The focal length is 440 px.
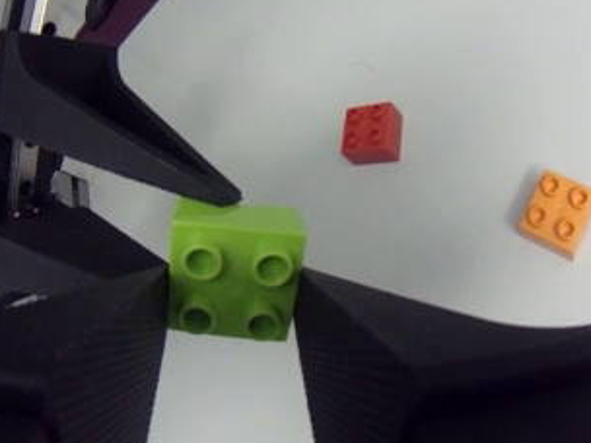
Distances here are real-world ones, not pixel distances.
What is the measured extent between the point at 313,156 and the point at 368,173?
1.85 inches

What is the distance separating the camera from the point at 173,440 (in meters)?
0.290

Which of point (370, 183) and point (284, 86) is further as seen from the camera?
point (284, 86)

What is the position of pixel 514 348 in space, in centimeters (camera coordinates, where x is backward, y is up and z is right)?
(-5.3, -1.8, 2.9)

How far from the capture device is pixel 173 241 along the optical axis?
10.1cm

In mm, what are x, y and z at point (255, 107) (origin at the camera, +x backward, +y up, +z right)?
(-352, 92, -32)

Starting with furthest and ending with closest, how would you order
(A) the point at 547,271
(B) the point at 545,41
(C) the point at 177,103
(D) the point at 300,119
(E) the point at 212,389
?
1. (C) the point at 177,103
2. (D) the point at 300,119
3. (E) the point at 212,389
4. (B) the point at 545,41
5. (A) the point at 547,271

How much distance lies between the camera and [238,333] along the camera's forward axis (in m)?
0.110

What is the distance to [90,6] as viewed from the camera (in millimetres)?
651

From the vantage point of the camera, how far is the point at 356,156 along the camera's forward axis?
264mm

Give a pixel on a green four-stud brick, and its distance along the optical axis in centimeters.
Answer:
(238, 271), 10.4 centimeters

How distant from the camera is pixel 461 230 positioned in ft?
0.740

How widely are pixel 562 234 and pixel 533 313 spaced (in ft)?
0.135

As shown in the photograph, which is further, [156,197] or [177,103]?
[177,103]

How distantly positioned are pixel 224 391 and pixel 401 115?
21.2 cm

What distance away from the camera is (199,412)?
0.286 m

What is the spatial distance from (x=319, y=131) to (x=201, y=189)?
0.205 m

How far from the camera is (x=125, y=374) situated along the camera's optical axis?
0.068m
